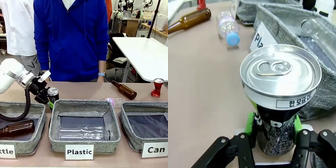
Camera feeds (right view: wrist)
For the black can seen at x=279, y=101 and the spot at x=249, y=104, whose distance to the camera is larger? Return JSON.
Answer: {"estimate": "spot at x=249, y=104"}
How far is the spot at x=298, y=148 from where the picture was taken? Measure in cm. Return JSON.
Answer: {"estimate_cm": 8.2}
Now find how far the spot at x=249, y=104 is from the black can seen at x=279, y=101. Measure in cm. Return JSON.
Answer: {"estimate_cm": 13.8}
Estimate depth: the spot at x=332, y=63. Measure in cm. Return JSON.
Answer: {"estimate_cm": 29.3}
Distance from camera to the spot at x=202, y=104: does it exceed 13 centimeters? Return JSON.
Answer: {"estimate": true}
